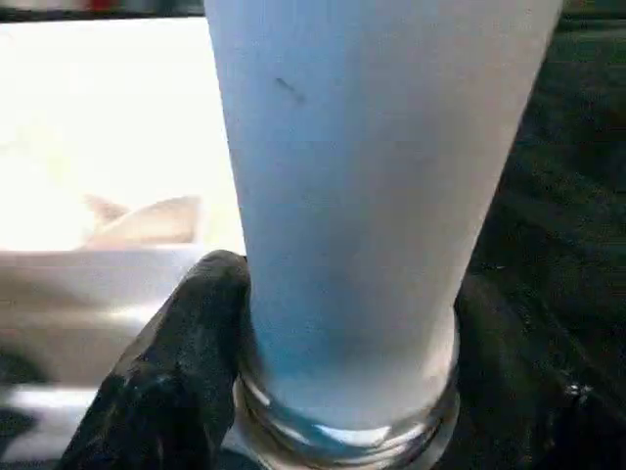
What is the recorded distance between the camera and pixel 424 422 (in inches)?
3.19

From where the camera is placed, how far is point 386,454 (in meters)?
0.079

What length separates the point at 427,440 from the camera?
0.081 m

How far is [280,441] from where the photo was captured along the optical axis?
0.082 metres

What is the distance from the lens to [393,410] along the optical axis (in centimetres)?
7.9
